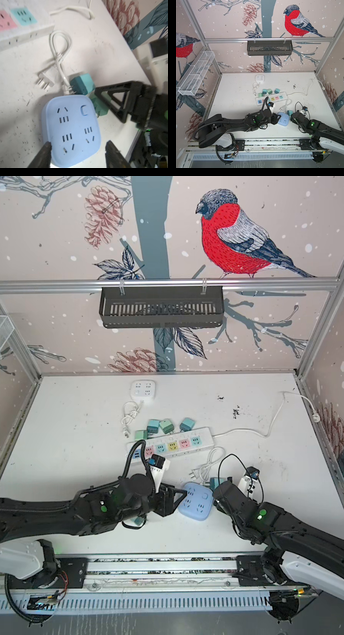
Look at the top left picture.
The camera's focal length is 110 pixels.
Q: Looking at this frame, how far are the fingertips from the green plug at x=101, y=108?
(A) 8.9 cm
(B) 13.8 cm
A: (B)
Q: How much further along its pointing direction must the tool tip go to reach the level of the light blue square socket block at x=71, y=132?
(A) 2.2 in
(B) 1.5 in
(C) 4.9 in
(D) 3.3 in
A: (A)
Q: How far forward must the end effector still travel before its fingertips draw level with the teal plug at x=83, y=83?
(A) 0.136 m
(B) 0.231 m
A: (A)
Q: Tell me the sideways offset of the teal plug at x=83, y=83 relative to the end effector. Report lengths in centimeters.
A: right 1.3 cm
